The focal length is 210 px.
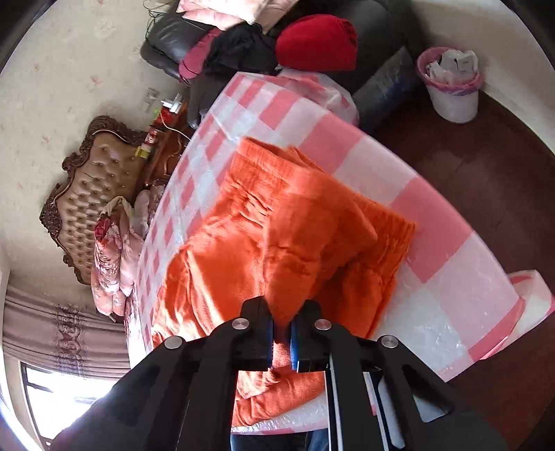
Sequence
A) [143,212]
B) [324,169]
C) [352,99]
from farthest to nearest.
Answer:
[143,212] → [352,99] → [324,169]

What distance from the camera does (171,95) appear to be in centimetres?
108.2

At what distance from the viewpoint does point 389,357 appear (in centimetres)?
5.7

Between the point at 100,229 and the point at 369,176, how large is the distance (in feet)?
4.890

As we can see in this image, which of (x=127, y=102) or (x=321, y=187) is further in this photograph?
(x=127, y=102)

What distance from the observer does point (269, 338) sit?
7.4 centimetres

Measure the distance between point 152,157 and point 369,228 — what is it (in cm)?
134.0

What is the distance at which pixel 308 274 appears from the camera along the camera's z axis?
0.101m

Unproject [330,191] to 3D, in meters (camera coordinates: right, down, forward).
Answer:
(0.027, -0.020, 0.108)

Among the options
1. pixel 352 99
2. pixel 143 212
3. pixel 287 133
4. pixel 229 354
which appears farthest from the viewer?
pixel 143 212

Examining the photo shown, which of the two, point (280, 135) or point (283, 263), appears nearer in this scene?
point (283, 263)

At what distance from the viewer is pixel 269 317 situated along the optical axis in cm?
8.6

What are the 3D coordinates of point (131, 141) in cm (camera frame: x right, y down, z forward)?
(-100.0, -61.1, 111.6)

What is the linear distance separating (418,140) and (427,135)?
0.139 ft

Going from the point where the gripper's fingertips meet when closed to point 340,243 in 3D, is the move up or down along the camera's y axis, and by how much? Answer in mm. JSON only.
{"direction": "up", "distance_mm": 29}

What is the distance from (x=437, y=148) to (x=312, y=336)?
32.16 inches

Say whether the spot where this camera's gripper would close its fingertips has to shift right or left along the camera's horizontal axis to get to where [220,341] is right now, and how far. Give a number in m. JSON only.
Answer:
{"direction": "left", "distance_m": 0.021}

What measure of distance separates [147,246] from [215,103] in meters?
0.475

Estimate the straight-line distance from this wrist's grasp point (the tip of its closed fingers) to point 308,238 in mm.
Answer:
42

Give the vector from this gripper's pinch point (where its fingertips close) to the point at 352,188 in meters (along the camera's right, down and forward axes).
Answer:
(0.058, -0.070, 0.031)

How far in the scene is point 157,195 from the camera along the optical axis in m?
1.186

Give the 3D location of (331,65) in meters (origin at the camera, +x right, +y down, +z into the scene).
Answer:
(0.135, -0.422, 0.417)

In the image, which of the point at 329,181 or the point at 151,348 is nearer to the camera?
the point at 329,181

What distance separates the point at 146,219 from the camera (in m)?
1.255

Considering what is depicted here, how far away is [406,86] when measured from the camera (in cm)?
54.1

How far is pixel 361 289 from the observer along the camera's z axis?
124 millimetres

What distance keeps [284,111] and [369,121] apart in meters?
0.571
